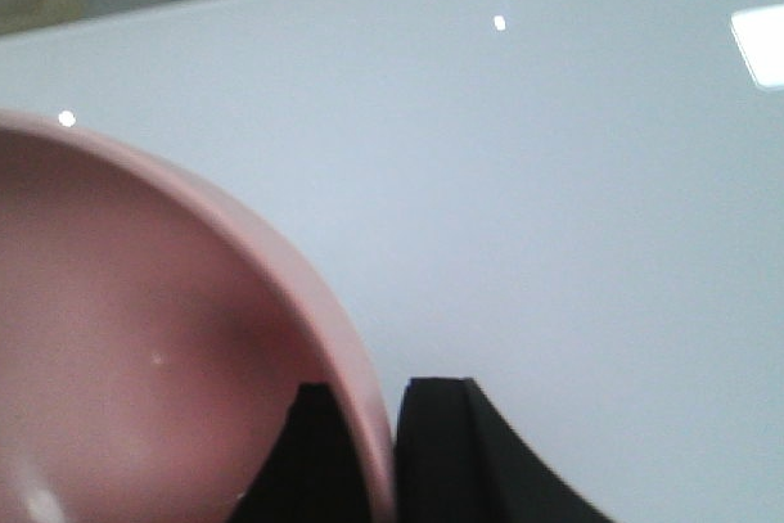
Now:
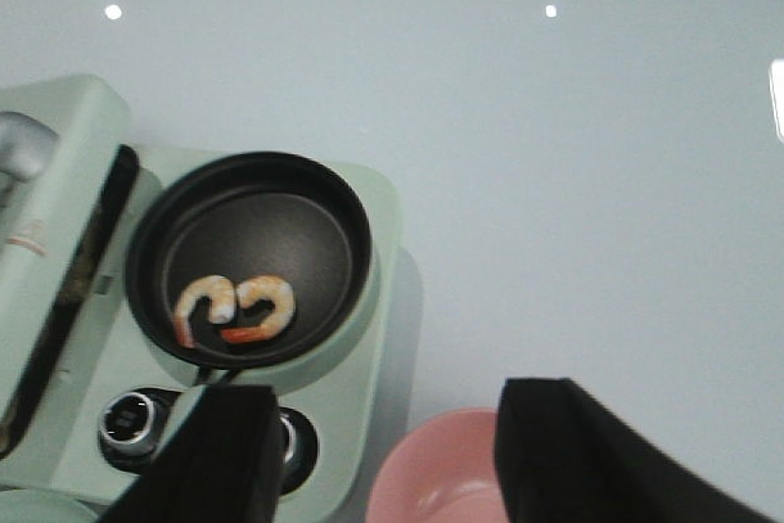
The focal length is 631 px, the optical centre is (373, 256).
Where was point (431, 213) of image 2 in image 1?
[364, 257]
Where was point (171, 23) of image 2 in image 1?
[9, 91]
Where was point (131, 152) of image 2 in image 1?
out of view
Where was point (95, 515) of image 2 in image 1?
out of view
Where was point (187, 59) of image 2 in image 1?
hidden
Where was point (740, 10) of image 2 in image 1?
out of view
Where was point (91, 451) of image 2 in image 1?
out of view
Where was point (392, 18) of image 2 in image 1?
[273, 19]
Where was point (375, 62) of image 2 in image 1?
[261, 77]
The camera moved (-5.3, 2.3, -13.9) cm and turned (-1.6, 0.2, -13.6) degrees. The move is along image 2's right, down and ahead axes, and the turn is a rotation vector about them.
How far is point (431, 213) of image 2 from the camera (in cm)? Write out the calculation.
Match in image 1: (364, 257)
Lens distortion: small
With the camera's turn undone = (364, 257) rotated by (1.6, -0.2, 13.6) degrees = (364, 237)
Disparity in x = 364 − 431 = -67 px
Pixels from centre = 364 − 373 = -9 px
Depth = (focal length × move right − pixels from centre × move ahead) / disparity = (631 × (-5.3) − (-9) × (-13.9)) / (-67) = (-3344.3 − 125.1) / (-67) = -3469.4 / (-67) = 51.8 cm
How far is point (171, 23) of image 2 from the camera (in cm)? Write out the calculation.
Match in image 1: (9, 91)
Lens distortion: small
With the camera's turn undone = (9, 91) rotated by (1.6, -0.2, 13.6) degrees = (54, -11)
Disparity in x = 54 − 171 = -117 px
Pixels from centre = 54 − 373 = -319 px
Depth = (focal length × move right − pixels from centre × move ahead) / disparity = (631 × (-5.3) − (-319) × (-13.9)) / (-117) = (-3344.3 − 4434.1) / (-117) = -7778.4 / (-117) = 66.5 cm
